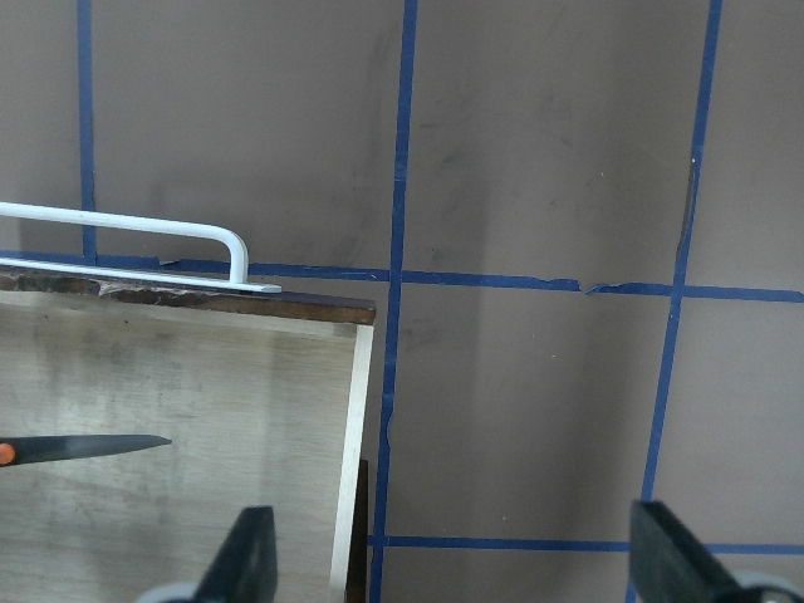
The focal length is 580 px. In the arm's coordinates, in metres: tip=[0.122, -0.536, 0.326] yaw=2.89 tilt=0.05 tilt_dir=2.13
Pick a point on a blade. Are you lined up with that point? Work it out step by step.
Blade: at (40, 449)
Spot straight below the gripper: (406, 322)
Error right in the picture ≈ -0.193 m
Error up in the picture ≈ -0.031 m
Picture right, in the arm's axes = (cos(yaw), sin(yaw)) = (cos(2.89), sin(2.89)) = (-0.969, 0.249)
Picture up, in the arm's axes = (-sin(yaw), cos(yaw)) = (-0.249, -0.969)
Move = error right × picture right + error up × picture up = -0.193 × (-0.969, 0.249) + (-0.031) × (-0.249, -0.969) = (0.195, -0.018) m
New position = tip + move = (0.122, -0.536) + (0.195, -0.018) = (0.317, -0.554) m
Length of the move = √(0.195² + (-0.018)²) = 0.196 m
Lined up (within 0.02 m)? 0.196 ≥ 0.02, so no
